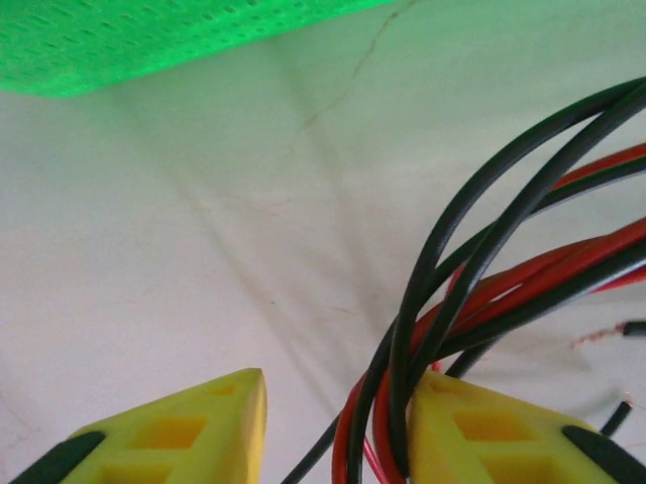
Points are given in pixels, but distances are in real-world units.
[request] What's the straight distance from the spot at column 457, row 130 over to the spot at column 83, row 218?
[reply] 17.0 cm
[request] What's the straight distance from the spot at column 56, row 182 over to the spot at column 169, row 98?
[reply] 7.3 cm
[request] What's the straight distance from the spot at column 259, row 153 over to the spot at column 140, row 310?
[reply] 8.8 cm
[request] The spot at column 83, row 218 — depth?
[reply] Somewhere near 18.6 cm.
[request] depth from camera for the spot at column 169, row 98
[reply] Close to 17.4 cm.
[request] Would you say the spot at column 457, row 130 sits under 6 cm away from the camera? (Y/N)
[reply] N
